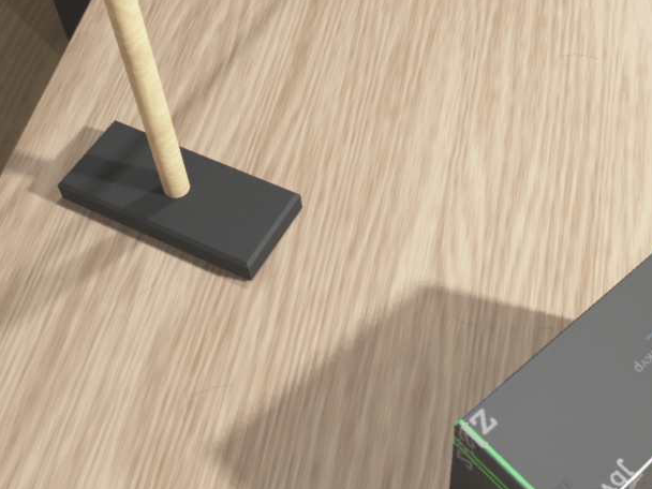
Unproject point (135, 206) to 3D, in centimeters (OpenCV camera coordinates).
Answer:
(-9.9, -2.0, 52.4)

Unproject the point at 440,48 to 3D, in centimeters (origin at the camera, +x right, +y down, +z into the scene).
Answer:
(6.8, -11.7, 59.6)

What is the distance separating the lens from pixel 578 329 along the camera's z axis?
39.8 centimetres

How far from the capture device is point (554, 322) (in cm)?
48.5

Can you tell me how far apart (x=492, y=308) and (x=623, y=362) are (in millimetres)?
109

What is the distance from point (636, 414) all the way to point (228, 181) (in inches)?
9.68

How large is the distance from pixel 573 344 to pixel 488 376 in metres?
0.082

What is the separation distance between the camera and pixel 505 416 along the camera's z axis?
379 millimetres

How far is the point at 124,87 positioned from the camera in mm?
595

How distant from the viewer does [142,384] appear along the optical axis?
48.1 cm

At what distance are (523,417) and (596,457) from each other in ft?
0.097

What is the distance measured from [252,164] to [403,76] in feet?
0.348

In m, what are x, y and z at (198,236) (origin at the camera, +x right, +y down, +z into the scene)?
(-0.064, -0.004, 0.510)

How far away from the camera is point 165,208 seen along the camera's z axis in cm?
52.2

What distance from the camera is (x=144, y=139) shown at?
1.804 feet

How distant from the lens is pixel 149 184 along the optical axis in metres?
0.531

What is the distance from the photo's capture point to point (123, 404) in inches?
18.70
